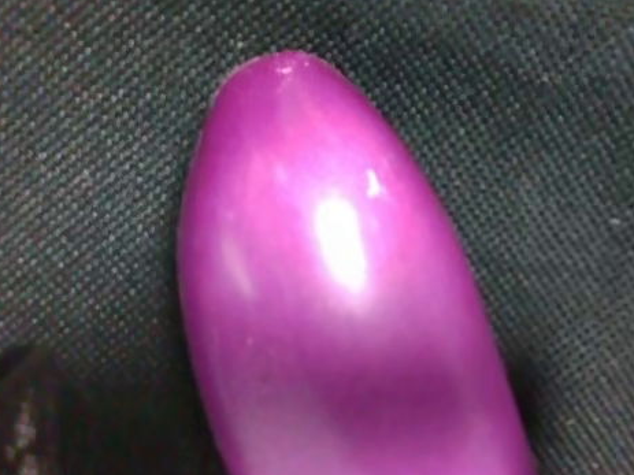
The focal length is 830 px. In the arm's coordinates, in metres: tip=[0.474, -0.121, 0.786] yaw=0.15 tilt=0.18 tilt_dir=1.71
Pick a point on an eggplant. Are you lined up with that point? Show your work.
Eggplant: pixel (341, 321)
Spot straight below the gripper: (372, 388)
Gap right in the picture ≈ -0.004 m
Gap up in the picture ≈ 0.011 m
Picture right, in the arm's axes = (cos(yaw), sin(yaw)) = (cos(0.15), sin(0.15)) = (0.989, 0.149)
Picture up, in the arm's axes = (-sin(yaw), cos(yaw)) = (-0.149, 0.989)
Move = gap right · picture right + gap up · picture up = -0.004 · (0.989, 0.149) + 0.011 · (-0.149, 0.989) = (-0.006, 0.010) m
New position = tip + move = (0.474, -0.121) + (-0.006, 0.010) = (0.468, -0.111) m
Distance to move = √((-0.006)² + 0.010²) = 0.012 m
Lined up (within 0.02 m)? 0.012 < 0.02, so yes
